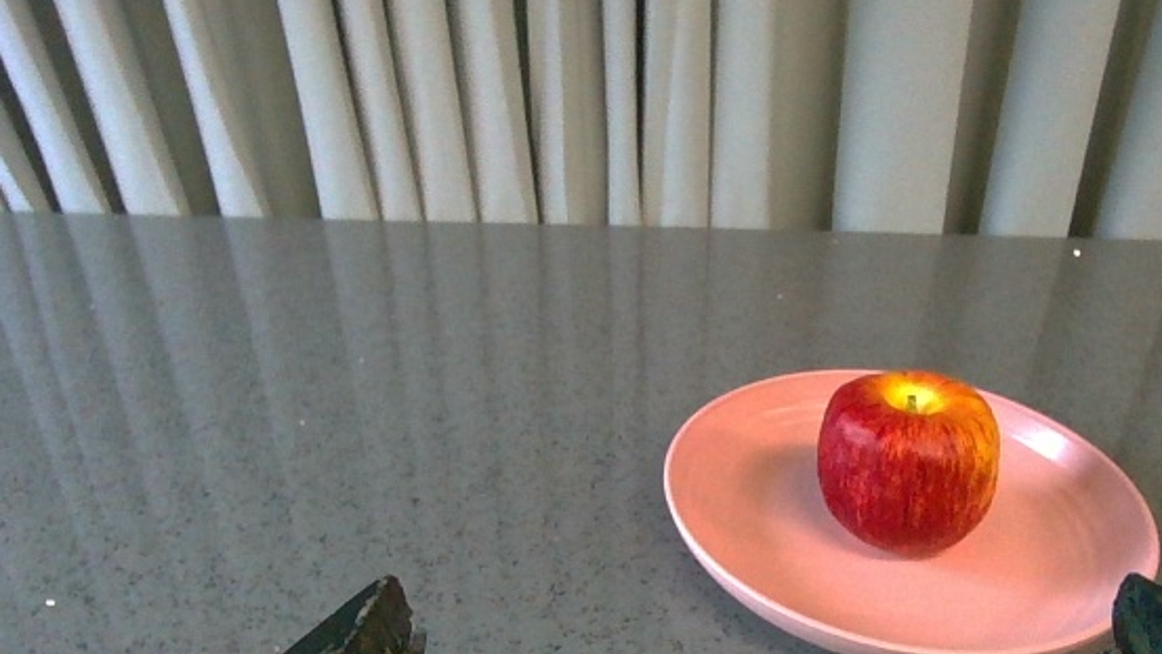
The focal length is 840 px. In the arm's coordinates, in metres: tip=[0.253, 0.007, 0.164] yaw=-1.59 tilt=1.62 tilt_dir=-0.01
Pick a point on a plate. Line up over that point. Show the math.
Plate: at (1020, 594)
Spot straight below the gripper: below the picture
Offset right in the picture: about 0.128 m
Offset up in the picture: about 0.170 m
Picture right, in the arm's axes = (cos(yaw), sin(yaw)) = (cos(-1.59), sin(-1.59)) = (-0.019, -1.000)
Picture up, in the arm's axes = (-sin(yaw), cos(yaw)) = (1.000, -0.019)
Move = offset right * picture right + offset up * picture up = 0.128 * (-0.019, -1.000) + 0.170 * (1.000, -0.019) = (0.168, -0.131) m
Target = tip + move = (0.253, 0.007) + (0.168, -0.131) = (0.421, -0.124) m
Length of the move = sqrt(0.168^2 + (-0.131)^2) = 0.213 m
Already lined up (within 0.02 m)? 0.213 >= 0.02, so no
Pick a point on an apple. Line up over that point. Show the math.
Apple: at (908, 440)
Spot straight below the gripper: below the picture
Offset right in the picture: about 0.079 m
Offset up in the picture: about 0.185 m
Picture right, in the arm's axes = (cos(yaw), sin(yaw)) = (cos(-1.59), sin(-1.59)) = (-0.019, -1.000)
Picture up, in the arm's axes = (-sin(yaw), cos(yaw)) = (1.000, -0.019)
Move = offset right * picture right + offset up * picture up = 0.079 * (-0.019, -1.000) + 0.185 * (1.000, -0.019) = (0.183, -0.083) m
Target = tip + move = (0.253, 0.007) + (0.183, -0.083) = (0.436, -0.076) m
Length of the move = sqrt(0.183^2 + (-0.083)^2) = 0.201 m
Already lined up (within 0.02 m)? 0.201 >= 0.02, so no
